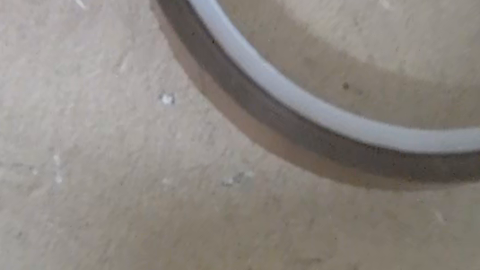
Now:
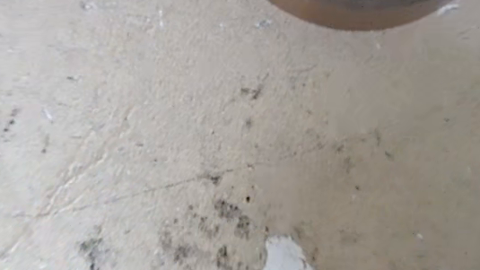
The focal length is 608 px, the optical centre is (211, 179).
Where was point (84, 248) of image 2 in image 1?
out of view
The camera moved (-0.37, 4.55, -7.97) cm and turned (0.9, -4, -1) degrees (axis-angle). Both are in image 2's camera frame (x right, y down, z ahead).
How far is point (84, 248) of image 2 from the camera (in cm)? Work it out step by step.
Same point in image 1: out of view, so can't triangulate
Estimated depth ≈ 17.9 cm
